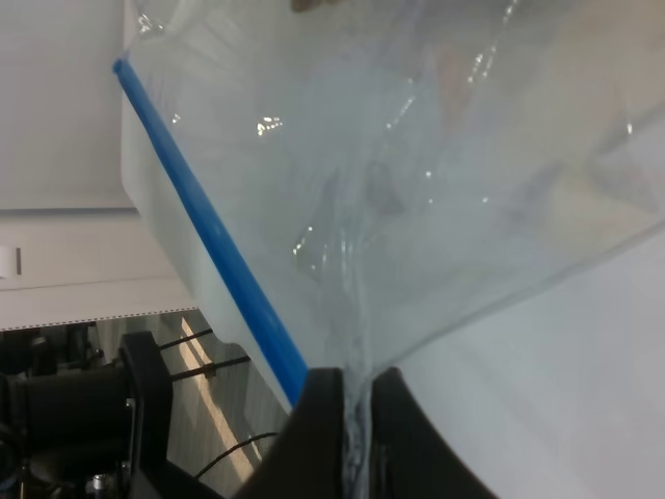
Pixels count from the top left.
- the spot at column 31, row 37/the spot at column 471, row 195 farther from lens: spot at column 31, row 37
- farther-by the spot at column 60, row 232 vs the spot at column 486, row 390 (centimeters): 109.7
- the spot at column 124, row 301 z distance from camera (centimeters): 154.6
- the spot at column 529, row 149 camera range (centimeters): 24.2
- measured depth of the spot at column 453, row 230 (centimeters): 27.4
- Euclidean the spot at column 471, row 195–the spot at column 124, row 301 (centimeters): 140.8
